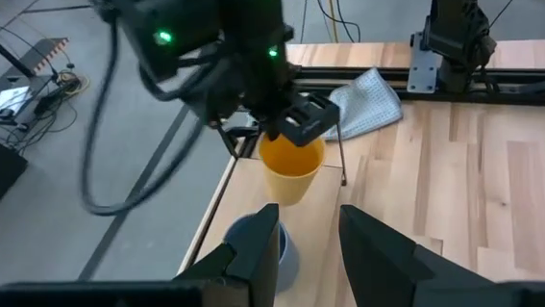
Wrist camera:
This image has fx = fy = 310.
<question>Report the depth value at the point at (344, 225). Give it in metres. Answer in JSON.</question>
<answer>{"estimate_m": 0.10}</answer>
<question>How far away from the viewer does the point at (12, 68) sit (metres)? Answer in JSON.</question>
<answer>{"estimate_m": 2.94}</answer>
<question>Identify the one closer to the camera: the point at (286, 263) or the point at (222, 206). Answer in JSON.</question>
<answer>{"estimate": "point at (286, 263)"}</answer>
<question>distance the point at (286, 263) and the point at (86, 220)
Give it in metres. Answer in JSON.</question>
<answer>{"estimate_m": 1.75}</answer>
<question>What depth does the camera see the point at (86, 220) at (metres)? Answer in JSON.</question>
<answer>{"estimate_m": 1.75}</answer>
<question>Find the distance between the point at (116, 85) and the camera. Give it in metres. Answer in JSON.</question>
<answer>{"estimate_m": 2.54}</answer>
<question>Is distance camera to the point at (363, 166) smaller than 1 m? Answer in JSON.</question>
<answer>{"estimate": true}</answer>
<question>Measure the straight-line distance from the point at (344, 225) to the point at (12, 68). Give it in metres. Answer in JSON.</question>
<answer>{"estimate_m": 3.82}</answer>
